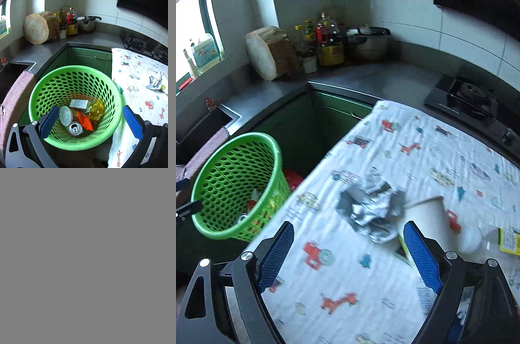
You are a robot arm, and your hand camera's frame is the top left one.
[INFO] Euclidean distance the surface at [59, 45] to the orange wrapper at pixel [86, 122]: 51 centimeters
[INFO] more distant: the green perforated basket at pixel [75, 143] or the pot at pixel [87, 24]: the pot
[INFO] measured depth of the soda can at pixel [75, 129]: 26 centimeters
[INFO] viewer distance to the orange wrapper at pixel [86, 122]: 27 centimeters
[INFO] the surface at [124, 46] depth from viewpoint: 53 centimeters
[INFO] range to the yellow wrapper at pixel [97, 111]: 28 centimeters
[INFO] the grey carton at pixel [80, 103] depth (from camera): 35 centimeters
